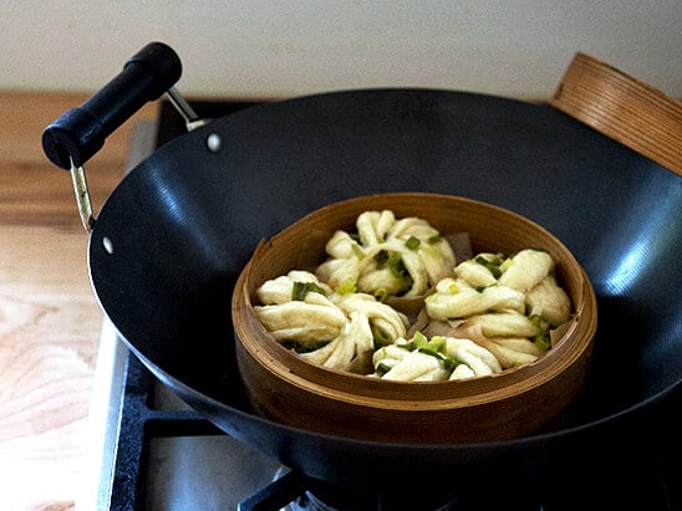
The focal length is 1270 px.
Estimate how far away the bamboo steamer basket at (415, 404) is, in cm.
78.4
